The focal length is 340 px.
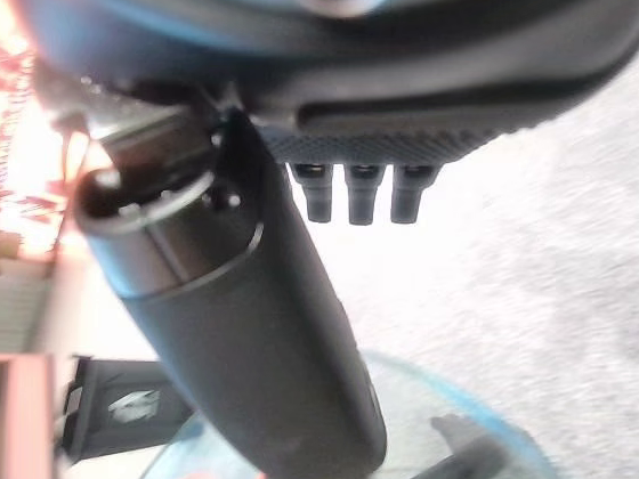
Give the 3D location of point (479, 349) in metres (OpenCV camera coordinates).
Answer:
(0.240, 0.165, 0.503)

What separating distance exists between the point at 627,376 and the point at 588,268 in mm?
131

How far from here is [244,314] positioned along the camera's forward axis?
75 millimetres

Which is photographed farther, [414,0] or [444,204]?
[444,204]

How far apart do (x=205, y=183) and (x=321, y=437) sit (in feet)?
0.242

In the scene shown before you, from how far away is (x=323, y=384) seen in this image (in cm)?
9.1

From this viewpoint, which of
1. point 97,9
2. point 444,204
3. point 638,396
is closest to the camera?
point 97,9

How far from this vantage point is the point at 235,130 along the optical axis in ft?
0.215

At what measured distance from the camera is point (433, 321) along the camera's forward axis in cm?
56.7

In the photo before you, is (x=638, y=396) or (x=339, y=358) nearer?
(x=339, y=358)

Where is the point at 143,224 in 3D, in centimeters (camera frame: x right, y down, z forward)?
(-3.2, -0.3, 6.4)

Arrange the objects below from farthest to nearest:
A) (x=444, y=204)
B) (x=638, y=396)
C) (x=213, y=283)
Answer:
(x=444, y=204) → (x=638, y=396) → (x=213, y=283)

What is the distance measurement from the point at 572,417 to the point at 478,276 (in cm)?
21.2

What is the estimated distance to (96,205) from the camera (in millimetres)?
66

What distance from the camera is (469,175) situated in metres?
0.581

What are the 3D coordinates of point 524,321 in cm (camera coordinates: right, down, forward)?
(28.6, 11.4, 46.7)

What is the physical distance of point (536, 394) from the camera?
1.437 ft

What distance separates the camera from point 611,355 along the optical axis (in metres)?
0.391

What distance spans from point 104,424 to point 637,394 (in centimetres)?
94.9

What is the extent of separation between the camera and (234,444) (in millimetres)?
90

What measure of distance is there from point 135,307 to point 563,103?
0.296ft

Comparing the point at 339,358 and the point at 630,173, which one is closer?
the point at 339,358

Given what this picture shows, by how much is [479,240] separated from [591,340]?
0.198 metres
